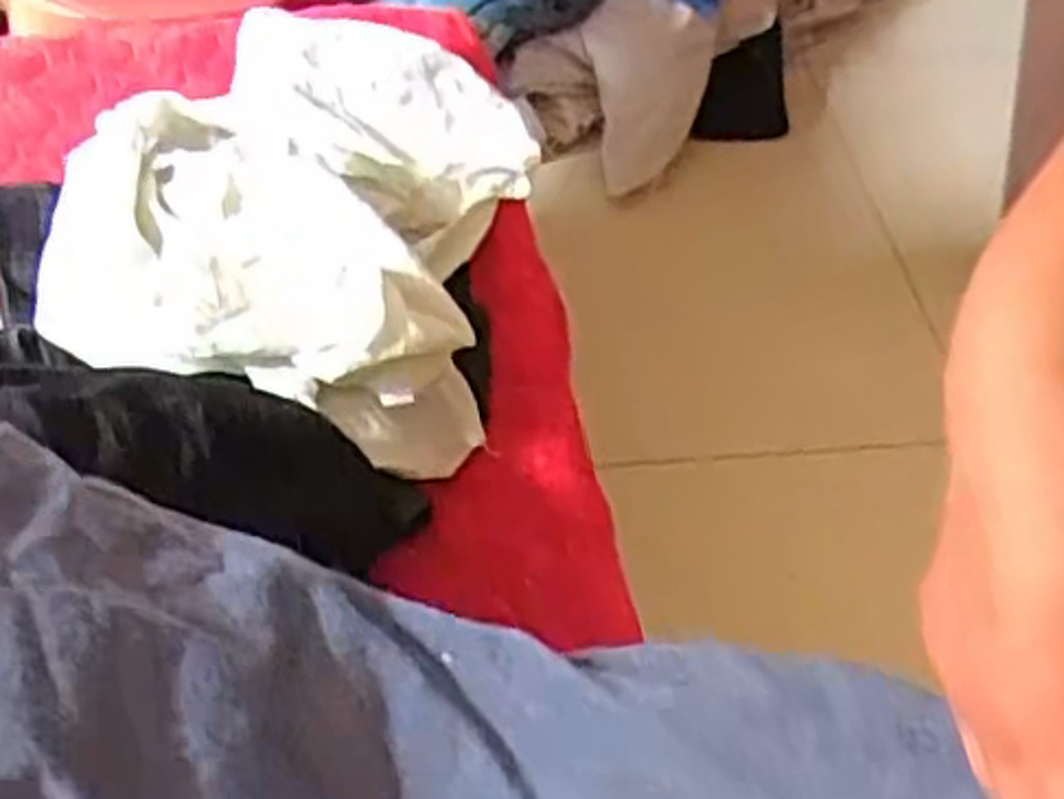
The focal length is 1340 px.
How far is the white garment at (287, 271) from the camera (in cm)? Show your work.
Edge pixels: (33, 302), (484, 417)
Real span ≈ 30.6 cm
Span in the image = sqrt((484 - 33)^2 + (417 - 302)^2) = 465 px
Distance = focal length * real span / span in the image = 1340 * 30.6 / 465 = 88.2 cm
